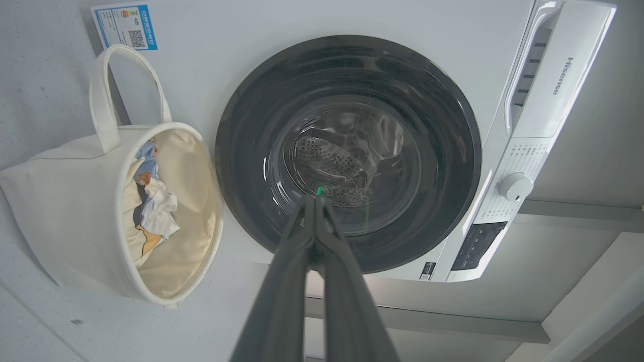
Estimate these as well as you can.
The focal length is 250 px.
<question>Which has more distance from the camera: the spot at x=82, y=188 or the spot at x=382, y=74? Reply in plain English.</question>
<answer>Of the spot at x=382, y=74 and the spot at x=82, y=188, the one sitting further away is the spot at x=382, y=74.</answer>
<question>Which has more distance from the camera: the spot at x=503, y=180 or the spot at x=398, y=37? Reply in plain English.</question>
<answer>Of the spot at x=398, y=37 and the spot at x=503, y=180, the one sitting further away is the spot at x=503, y=180.</answer>
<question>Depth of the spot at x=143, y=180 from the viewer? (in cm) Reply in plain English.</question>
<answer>The range from the camera to the spot at x=143, y=180 is 34.4 centimetres.</answer>
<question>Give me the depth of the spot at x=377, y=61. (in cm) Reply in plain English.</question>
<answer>Along the camera's viewing axis, the spot at x=377, y=61 is 34.8 centimetres out.</answer>
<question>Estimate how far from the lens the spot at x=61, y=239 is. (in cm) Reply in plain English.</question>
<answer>Measured from the camera, the spot at x=61, y=239 is 31.1 centimetres away.</answer>
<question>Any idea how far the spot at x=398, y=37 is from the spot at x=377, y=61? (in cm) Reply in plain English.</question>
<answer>A straight line from the spot at x=398, y=37 to the spot at x=377, y=61 would be 4.0 centimetres long.</answer>
